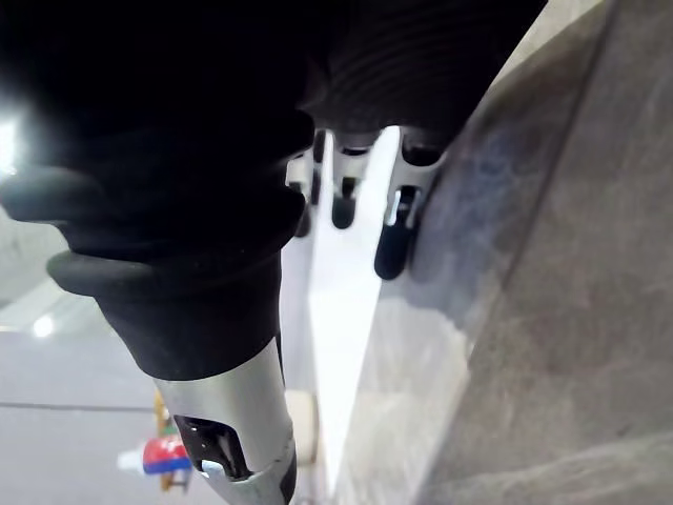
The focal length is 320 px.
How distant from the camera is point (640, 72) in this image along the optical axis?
0.07m

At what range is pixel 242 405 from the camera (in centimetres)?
7.0

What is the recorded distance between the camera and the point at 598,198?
0.08 m

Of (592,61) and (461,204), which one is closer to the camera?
(592,61)

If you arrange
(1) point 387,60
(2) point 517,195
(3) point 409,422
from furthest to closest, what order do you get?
(3) point 409,422 > (2) point 517,195 > (1) point 387,60

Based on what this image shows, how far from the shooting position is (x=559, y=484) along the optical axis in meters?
0.09

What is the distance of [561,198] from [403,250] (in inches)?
2.48

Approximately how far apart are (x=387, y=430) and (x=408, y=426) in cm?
2.6

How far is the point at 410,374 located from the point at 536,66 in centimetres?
11.9

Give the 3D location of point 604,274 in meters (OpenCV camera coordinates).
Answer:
(0.067, 0.002, 0.077)

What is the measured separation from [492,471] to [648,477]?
1.65 inches

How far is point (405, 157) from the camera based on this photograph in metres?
0.11

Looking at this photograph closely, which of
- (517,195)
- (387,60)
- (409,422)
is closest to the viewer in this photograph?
(387,60)

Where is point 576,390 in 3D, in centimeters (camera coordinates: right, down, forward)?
(6.7, 3.4, 8.5)

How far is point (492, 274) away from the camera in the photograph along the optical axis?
0.10 m

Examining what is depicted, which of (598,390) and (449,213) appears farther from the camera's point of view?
(449,213)

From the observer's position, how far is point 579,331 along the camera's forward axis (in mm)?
83

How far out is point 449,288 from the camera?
11.7 centimetres

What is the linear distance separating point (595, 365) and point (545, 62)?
0.261 ft

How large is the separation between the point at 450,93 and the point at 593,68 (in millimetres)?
33

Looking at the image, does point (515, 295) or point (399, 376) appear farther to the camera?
point (399, 376)

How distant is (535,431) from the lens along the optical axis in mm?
94

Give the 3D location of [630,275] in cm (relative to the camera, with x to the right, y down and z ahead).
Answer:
(7.0, 0.2, 7.3)
